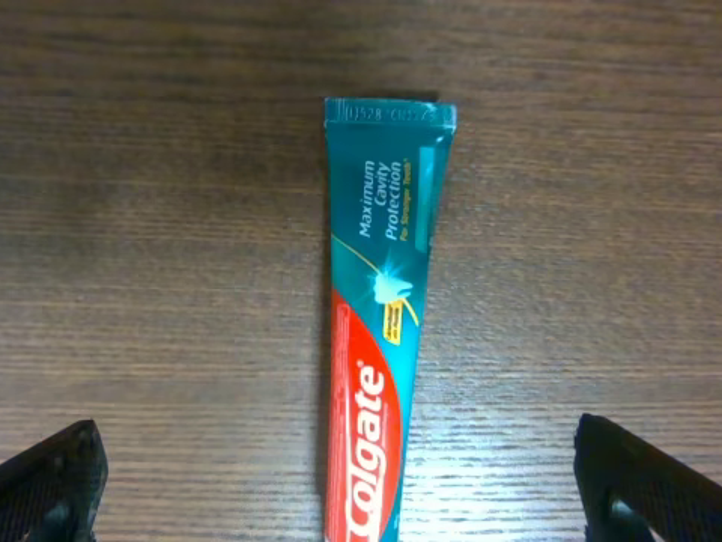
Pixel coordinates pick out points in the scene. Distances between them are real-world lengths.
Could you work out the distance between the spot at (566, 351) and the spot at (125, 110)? approx. 14.9 centimeters
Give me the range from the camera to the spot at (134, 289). approx. 13.5 centimeters
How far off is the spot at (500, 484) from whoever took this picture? approx. 16.2 centimeters
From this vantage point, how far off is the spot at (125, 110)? approx. 12.8 centimeters
